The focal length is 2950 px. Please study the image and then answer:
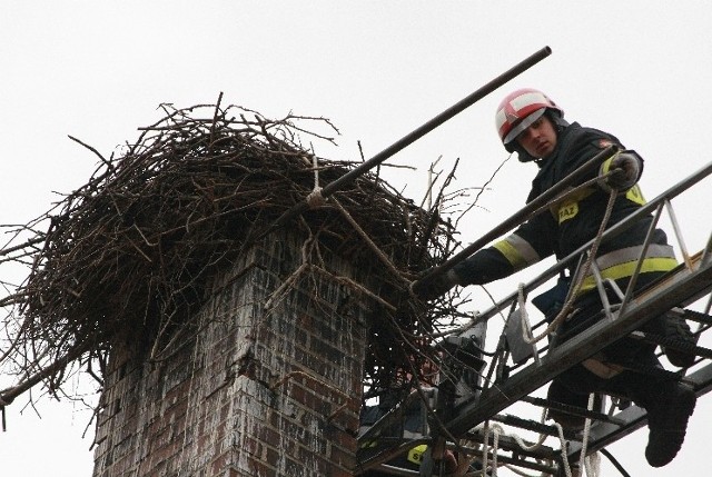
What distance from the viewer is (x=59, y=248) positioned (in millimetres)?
15891

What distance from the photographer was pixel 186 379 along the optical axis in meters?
14.6

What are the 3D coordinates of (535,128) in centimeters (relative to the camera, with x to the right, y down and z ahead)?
(99, -61, 1634)

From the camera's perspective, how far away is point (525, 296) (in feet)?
48.9

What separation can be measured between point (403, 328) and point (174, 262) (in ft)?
4.89

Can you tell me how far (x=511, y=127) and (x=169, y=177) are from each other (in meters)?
2.23

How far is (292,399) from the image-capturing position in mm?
13992

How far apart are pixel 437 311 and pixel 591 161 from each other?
9.26 feet

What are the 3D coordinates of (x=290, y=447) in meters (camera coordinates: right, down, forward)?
(-0.30, 0.97, 13.63)

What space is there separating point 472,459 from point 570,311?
4.36 metres

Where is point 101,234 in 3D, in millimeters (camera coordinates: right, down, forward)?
(-1306, -23, 15172)

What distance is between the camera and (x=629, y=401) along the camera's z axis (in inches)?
608

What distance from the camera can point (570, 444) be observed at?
16.1 m

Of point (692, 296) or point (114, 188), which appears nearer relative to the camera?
point (692, 296)

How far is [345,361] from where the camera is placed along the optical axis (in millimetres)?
14820

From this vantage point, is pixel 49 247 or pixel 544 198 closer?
pixel 544 198

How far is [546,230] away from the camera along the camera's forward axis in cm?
1588

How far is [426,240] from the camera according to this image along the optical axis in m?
15.6

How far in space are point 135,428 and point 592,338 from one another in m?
2.65

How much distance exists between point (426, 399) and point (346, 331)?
0.54 meters
